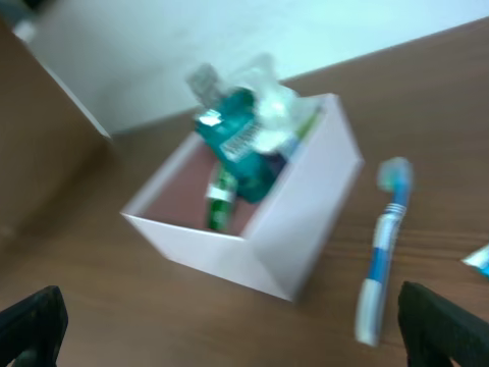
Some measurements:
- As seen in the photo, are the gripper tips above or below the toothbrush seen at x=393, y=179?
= below
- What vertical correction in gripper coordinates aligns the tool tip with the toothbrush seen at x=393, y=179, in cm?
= down: 6.6
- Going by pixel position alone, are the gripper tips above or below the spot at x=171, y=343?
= above
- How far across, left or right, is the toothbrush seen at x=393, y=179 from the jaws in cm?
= right: 17.1
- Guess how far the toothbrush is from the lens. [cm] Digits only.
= 33.5
